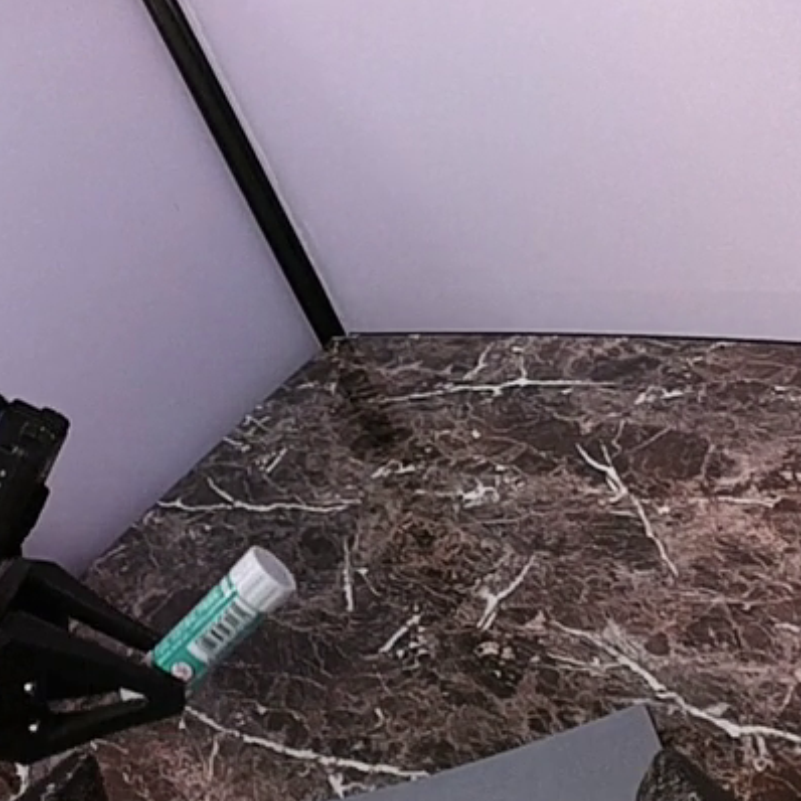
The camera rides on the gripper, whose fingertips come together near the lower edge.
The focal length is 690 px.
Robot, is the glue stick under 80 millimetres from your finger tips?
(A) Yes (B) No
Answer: B
